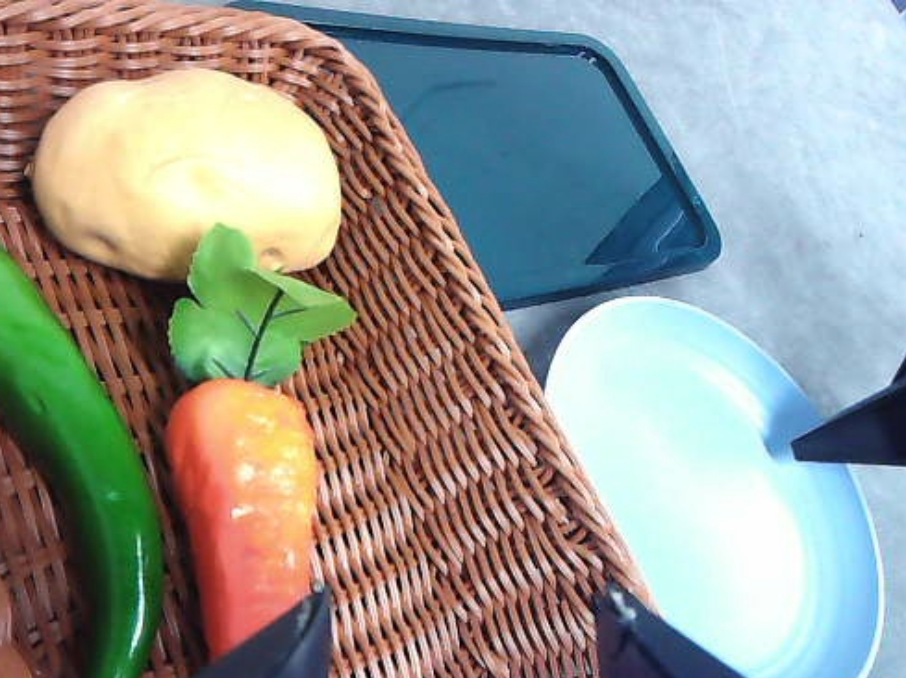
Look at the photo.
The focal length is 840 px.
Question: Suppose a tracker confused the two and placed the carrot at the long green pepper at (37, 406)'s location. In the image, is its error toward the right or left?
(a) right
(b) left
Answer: b

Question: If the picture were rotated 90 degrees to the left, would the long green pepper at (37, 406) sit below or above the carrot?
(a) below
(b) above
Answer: a

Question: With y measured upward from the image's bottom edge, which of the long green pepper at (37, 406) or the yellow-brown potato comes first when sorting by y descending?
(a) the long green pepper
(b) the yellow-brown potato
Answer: b

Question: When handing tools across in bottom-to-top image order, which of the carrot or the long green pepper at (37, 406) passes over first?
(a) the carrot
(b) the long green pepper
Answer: a

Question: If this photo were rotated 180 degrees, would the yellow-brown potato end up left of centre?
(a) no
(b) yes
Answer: a

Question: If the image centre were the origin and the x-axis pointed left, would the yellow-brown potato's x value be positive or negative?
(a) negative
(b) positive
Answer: b

